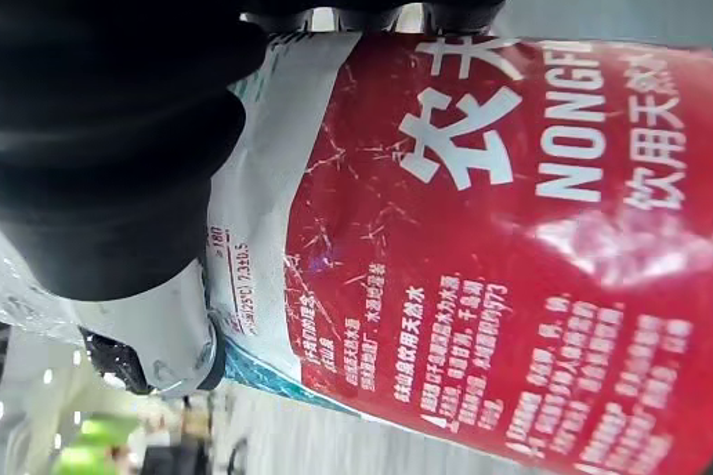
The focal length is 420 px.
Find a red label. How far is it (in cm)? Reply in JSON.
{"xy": [521, 249], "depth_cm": 5.6}
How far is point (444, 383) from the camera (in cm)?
6.5
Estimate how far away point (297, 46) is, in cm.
7.6
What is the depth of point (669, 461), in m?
0.057
